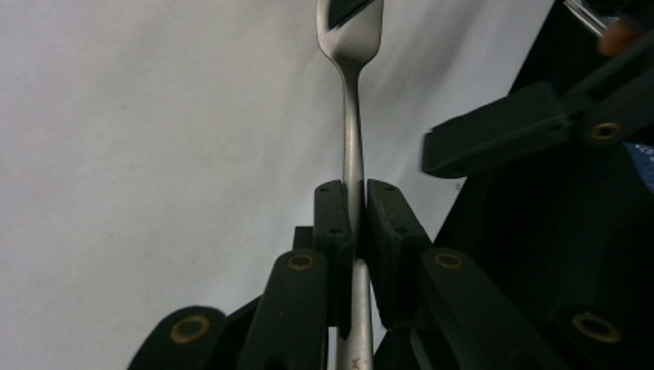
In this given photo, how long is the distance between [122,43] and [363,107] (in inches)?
4.00

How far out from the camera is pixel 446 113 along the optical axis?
164 millimetres

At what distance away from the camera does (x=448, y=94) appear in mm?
165

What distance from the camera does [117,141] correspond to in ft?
0.422

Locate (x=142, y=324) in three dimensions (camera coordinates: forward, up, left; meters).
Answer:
(0.128, -0.054, 0.071)

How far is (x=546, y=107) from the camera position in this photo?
0.093 metres

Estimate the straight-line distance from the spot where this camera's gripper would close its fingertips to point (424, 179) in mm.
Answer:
60

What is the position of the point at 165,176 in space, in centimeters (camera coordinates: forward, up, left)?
(13.2, 0.3, 6.4)

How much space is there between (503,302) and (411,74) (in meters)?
0.130

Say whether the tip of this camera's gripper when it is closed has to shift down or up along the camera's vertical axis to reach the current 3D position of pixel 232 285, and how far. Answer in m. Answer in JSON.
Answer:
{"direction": "down", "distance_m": 0.034}

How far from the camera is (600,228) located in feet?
0.615

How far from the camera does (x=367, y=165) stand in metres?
0.153

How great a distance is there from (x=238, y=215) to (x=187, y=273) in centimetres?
3.0

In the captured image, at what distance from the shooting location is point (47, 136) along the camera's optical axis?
0.404 ft

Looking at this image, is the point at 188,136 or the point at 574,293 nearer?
the point at 188,136

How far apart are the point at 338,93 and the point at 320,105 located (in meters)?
0.011

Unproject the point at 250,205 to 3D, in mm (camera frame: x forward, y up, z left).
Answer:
(140, -9, 32)

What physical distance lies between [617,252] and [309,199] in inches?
7.11

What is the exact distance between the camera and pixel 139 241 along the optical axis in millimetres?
129

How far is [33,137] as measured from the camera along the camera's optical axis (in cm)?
12.2

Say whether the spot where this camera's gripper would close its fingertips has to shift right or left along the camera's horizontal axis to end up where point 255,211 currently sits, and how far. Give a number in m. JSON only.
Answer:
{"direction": "left", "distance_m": 0.039}

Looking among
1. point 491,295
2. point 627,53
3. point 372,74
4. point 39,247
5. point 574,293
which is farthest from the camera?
point 574,293

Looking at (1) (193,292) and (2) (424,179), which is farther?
(2) (424,179)

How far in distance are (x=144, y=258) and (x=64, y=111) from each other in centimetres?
6.3

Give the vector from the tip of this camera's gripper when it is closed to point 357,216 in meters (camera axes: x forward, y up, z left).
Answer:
(-0.026, -0.001, 0.002)

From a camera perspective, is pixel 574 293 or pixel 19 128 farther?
pixel 574 293

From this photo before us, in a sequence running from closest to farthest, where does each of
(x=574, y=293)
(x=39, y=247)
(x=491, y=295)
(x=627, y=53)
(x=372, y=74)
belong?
(x=491, y=295) < (x=627, y=53) < (x=39, y=247) < (x=372, y=74) < (x=574, y=293)
